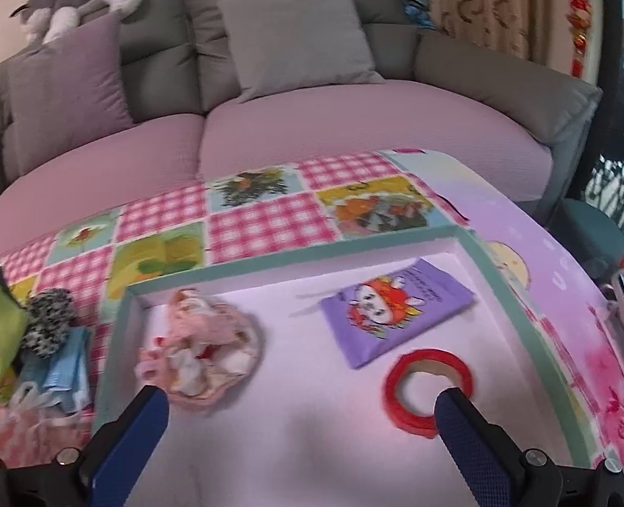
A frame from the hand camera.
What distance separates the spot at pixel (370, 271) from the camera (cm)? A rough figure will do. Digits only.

26

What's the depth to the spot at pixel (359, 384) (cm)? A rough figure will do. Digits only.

19

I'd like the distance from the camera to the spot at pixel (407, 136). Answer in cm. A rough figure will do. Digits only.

54

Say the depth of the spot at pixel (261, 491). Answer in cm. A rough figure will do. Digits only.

14

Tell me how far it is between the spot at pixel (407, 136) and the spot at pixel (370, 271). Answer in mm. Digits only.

387

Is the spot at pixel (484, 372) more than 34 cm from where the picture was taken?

no

